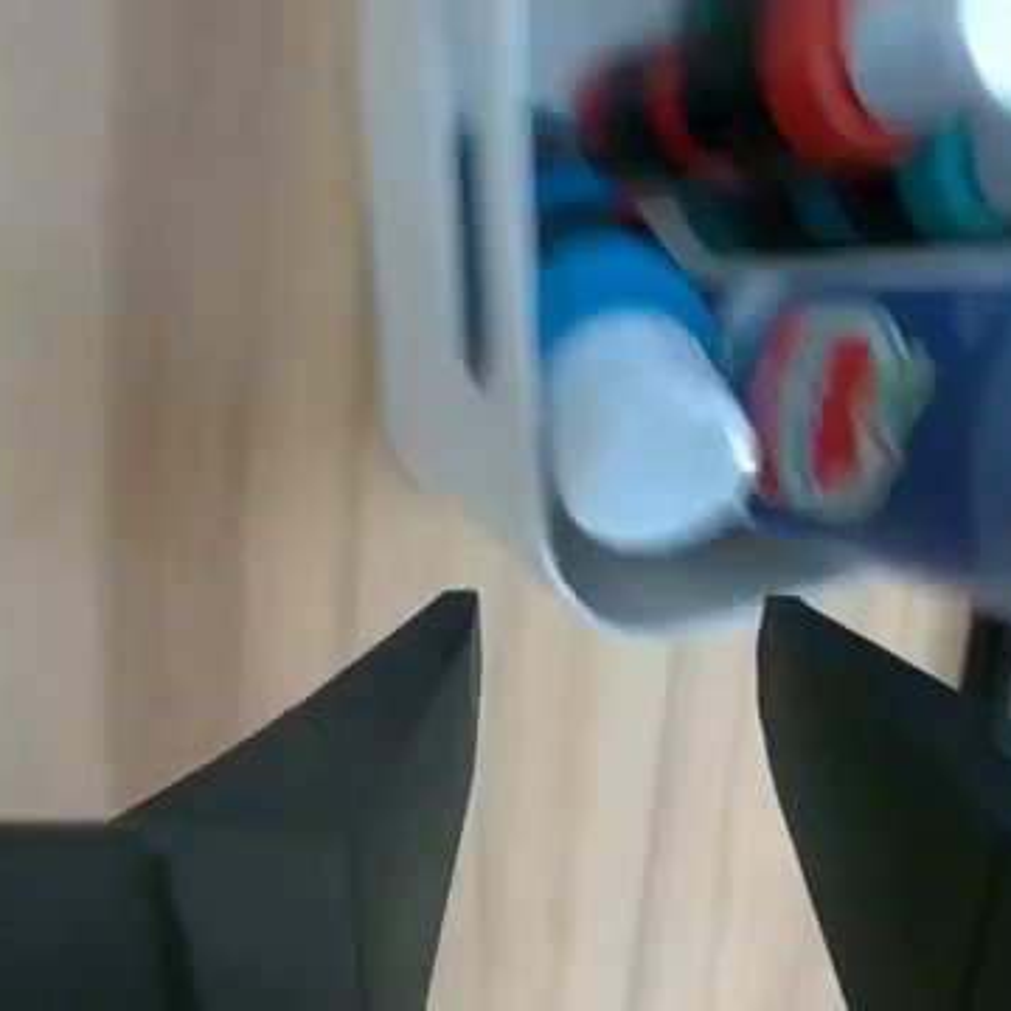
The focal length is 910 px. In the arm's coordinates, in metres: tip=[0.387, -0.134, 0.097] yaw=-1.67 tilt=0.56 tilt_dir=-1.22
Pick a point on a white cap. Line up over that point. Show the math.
White cap: pixel (650, 433)
Where the gripper would land: (352, 541)
Offset right in the picture ≈ 0.009 m
Offset up in the picture ≈ 0.027 m
Picture right, in the arm's axes = (cos(yaw), sin(yaw)) = (cos(-1.67), sin(-1.67)) = (-0.099, -0.995)
Picture up, in the arm's axes = (-sin(yaw), cos(yaw)) = (0.995, -0.099)
Move = offset right × picture right + offset up × picture up = 0.009 × (-0.099, -0.995) + 0.027 × (0.995, -0.099) = (0.026, -0.012) m
Goal = tip + move = (0.387, -0.134) + (0.026, -0.012) = (0.413, -0.146) m
Distance to move = √(0.026² + (-0.012)²) = 0.029 m
Already lined up (within 0.02 m)? 0.029 ≥ 0.02, so no
